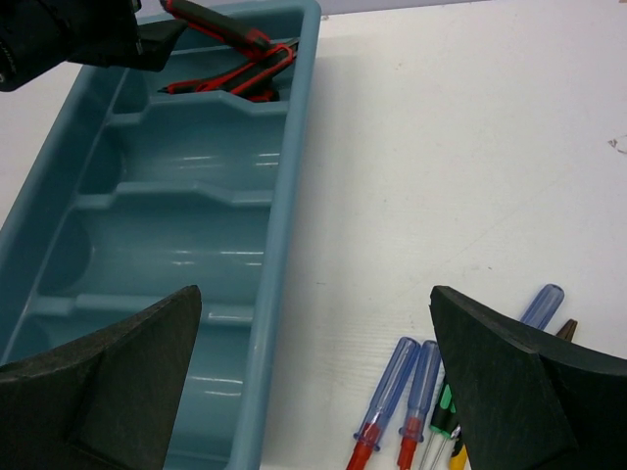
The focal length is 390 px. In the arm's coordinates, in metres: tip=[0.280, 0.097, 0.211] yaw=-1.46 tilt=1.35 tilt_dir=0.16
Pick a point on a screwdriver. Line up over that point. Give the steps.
Screwdriver: at (386, 397)
Where the gripper would land: (366, 381)
Error right in the picture: about 0.017 m
Error up in the picture: about -0.014 m
Picture right, in the arm's axes = (cos(yaw), sin(yaw)) = (cos(-1.46), sin(-1.46)) = (0.111, -0.994)
Picture up, in the arm's axes = (-sin(yaw), cos(yaw)) = (0.994, 0.111)
Move = error right * picture right + error up * picture up = 0.017 * (0.111, -0.994) + (-0.014) * (0.994, 0.111) = (-0.012, -0.018) m
Goal = tip + move = (0.280, 0.097) + (-0.012, -0.018) = (0.268, 0.079) m
Distance to move = sqrt((-0.012)^2 + (-0.018)^2) = 0.022 m
Lined up already (within 0.02 m)? 0.022 >= 0.02, so no
